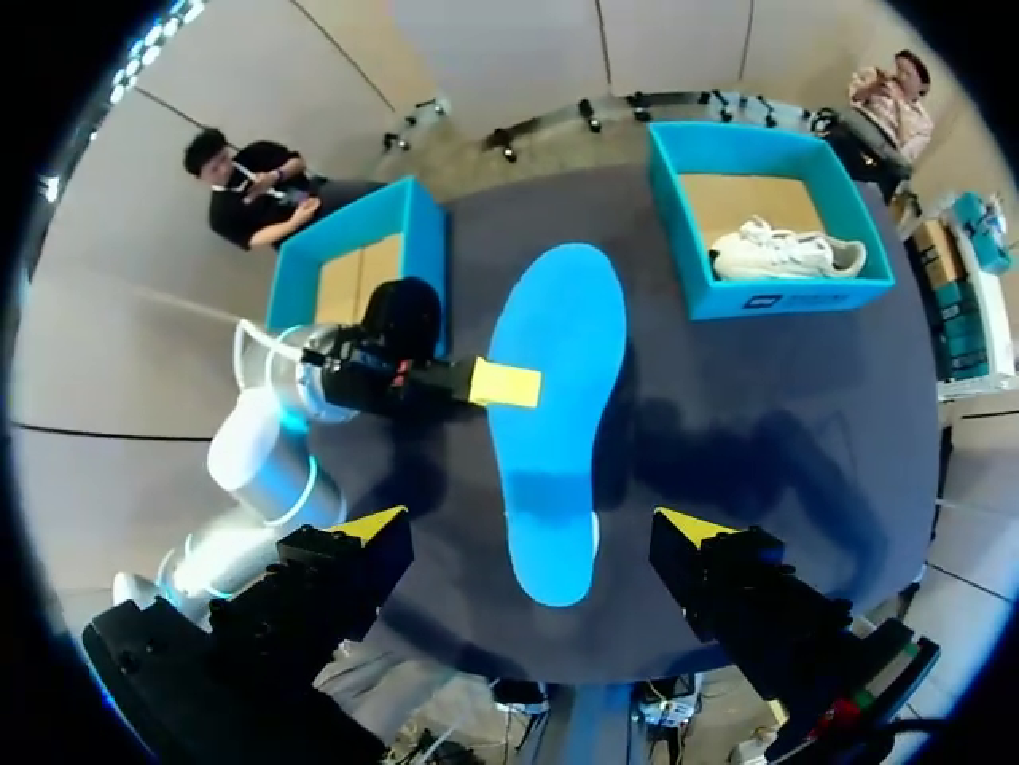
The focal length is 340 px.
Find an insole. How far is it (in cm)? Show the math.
Location: (561, 327)
Edge pixels: (487, 414), (596, 429)
Apparent span = sqrt((596 - 487)**2 + (429 - 414)**2) = 110 px
Physical span ~ 6.8 cm
Distance = focal length * physical span / apparent span = 340 * 6.8 / 110 = 21.0 cm
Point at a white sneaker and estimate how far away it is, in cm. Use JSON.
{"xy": [761, 251], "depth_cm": 38.0}
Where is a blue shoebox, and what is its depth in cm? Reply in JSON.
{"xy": [685, 147], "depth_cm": 41.7}
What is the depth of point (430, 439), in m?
0.56
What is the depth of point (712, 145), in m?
0.40
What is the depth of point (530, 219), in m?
0.56
